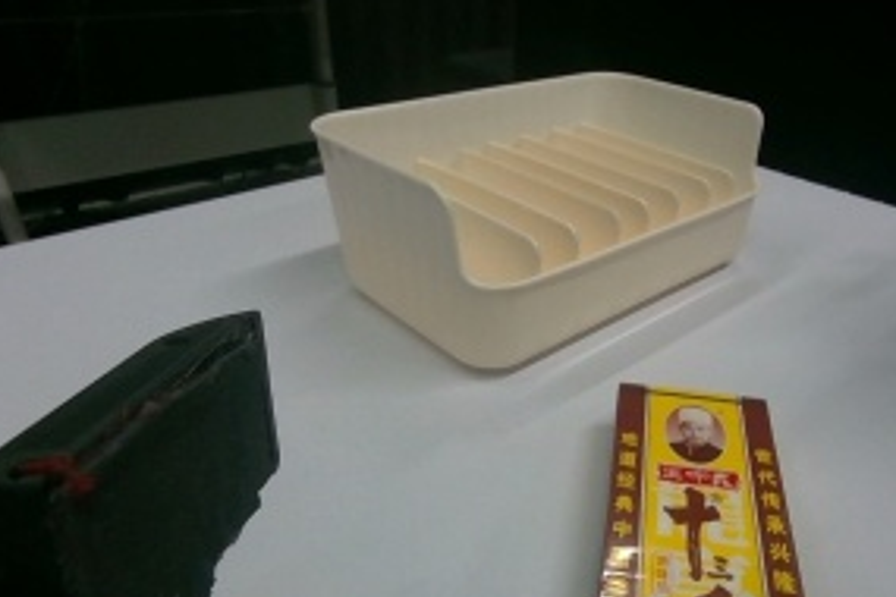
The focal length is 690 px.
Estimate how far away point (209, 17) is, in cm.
180.1
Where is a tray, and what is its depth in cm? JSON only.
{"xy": [397, 224], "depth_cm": 30.2}
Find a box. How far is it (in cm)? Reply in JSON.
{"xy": [705, 551], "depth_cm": 20.5}
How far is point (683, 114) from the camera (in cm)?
43.9
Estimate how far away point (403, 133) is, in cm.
37.4
